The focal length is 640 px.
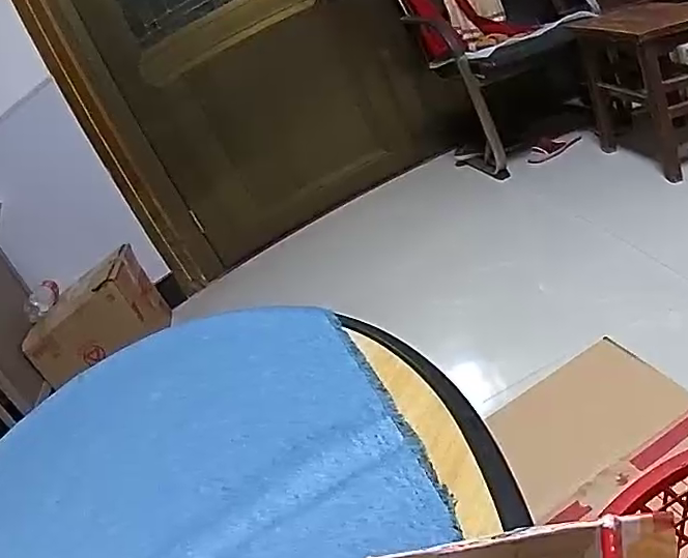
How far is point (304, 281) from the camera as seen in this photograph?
2.266 m

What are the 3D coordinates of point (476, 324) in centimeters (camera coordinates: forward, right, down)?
(155.3, 32.6, 11.2)

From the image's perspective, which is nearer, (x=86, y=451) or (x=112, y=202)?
(x=86, y=451)

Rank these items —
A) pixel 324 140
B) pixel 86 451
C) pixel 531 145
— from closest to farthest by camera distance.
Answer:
pixel 86 451 < pixel 531 145 < pixel 324 140

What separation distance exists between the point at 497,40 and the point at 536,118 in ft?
1.876

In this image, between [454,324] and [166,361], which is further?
[454,324]

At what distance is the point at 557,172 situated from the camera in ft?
6.864

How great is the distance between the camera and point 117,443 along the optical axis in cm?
50.8

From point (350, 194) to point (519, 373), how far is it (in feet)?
5.288

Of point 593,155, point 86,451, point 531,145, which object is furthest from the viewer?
point 531,145

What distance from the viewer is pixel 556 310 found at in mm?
1446

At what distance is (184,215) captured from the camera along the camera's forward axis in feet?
8.649

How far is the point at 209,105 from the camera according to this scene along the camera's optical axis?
251.8cm

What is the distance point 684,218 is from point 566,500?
134.0 cm

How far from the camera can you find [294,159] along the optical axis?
2.689m

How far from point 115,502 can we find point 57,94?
231.7 cm

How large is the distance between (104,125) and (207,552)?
2.384 meters

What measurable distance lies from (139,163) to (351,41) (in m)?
0.955

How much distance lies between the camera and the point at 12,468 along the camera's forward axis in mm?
606

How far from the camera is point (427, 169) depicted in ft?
8.743

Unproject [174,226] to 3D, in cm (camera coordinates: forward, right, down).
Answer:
(262.2, -71.3, -24.9)

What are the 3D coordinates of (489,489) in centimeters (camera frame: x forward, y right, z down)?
(27.7, 6.7, 9.7)
